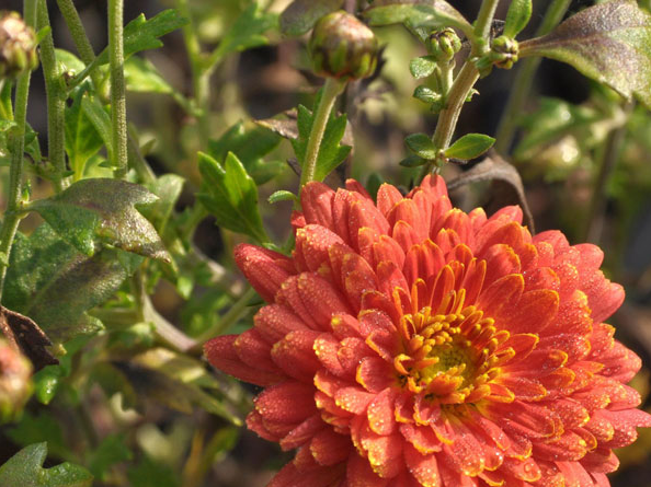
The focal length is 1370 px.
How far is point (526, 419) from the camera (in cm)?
19.9
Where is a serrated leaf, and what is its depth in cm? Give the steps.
Pixel: (63, 282)
Endpoints: (6, 281), (122, 282)
Apparent size = sqrt((122 - 6)**2 + (282 - 281)**2) = 116 px
Actual size ~ 1.7 cm
Distance from the camera = focal length * actual size / apparent size = 1370 * 1.7 / 116 = 20.1 cm
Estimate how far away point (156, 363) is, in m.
0.23
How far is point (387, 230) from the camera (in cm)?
19.3
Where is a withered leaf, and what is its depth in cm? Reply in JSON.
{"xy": [18, 332], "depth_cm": 19.0}
